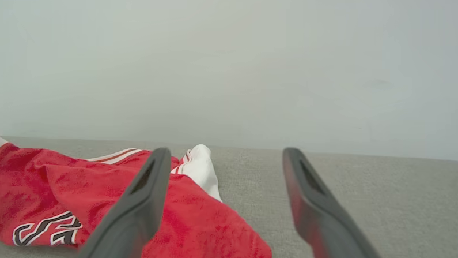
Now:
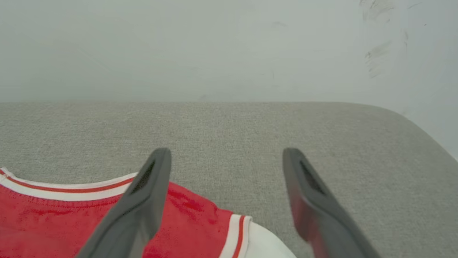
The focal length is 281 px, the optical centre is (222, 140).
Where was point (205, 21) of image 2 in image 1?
[307, 79]
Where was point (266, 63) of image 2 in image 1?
[364, 119]
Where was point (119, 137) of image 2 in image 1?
[243, 178]
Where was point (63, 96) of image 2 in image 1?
[171, 139]
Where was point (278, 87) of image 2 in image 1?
[375, 142]
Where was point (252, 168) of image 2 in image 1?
[380, 219]
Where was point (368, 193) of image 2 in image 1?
out of view
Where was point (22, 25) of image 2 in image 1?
[149, 80]
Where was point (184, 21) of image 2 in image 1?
[288, 78]
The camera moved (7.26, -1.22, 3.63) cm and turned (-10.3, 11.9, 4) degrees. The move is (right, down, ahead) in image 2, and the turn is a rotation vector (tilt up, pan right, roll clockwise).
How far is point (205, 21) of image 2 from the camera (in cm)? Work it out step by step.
Same point in image 1: (307, 79)
Lens distortion: small
Without the rotation = (307, 79) rotated by (10.3, -11.9, -4) degrees = (243, 23)
Shift in x = 243 - 205 = 38 px
Pixels from centre = 243 - 222 = 21 px
Depth = (focal length × move right - pixels from centre × move ahead) / shift = (281 × 7.26 - 21 × 3.63) / 38 = (2040.06 - 76.23) / 38 = 1963.83 / 38 = 51.7 cm
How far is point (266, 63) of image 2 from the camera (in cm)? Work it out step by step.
Same point in image 1: (364, 119)
Lens distortion: small
Without the rotation = (364, 119) rotated by (10.3, -11.9, -4) degrees = (297, 63)
Shift in x = 297 - 266 = 31 px
Pixels from centre = 297 - 222 = 75 px
Depth = (focal length × move right - pixels from centre × move ahead) / shift = (281 × 7.26 - 75 × 3.63) / 31 = (2040.06 - 272.25) / 31 = 1767.81 / 31 = 57.0 cm
